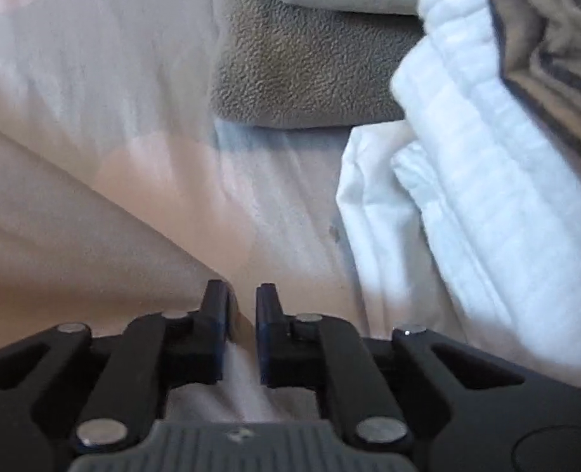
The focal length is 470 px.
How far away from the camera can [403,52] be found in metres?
0.206

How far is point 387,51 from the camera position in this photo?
0.204 meters

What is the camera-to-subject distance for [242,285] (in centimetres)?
18.2

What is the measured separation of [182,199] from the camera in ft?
0.622

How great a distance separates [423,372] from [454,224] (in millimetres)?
69

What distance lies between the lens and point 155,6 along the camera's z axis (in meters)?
0.233

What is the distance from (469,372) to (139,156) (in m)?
0.159

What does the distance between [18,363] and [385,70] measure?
0.623ft

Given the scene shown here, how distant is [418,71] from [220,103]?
0.096 meters

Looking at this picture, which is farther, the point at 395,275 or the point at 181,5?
the point at 181,5

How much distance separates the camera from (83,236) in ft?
0.554

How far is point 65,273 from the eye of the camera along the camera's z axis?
0.527ft

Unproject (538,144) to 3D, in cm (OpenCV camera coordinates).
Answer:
(5.1, -1.7, 8.5)

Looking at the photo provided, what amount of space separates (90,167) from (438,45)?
5.65 inches

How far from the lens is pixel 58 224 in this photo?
167mm

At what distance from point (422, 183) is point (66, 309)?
0.129m

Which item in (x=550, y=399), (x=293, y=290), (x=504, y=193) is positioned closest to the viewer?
(x=550, y=399)

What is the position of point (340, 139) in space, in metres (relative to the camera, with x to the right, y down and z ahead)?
(0.025, -0.047, 0.229)

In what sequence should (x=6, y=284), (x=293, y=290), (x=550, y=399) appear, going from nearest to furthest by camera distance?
(x=550, y=399)
(x=6, y=284)
(x=293, y=290)

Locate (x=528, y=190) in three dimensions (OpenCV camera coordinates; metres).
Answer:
(0.053, -0.009, 0.095)

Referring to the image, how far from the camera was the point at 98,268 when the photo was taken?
0.166 metres

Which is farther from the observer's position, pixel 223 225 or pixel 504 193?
pixel 223 225

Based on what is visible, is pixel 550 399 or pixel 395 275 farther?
pixel 395 275
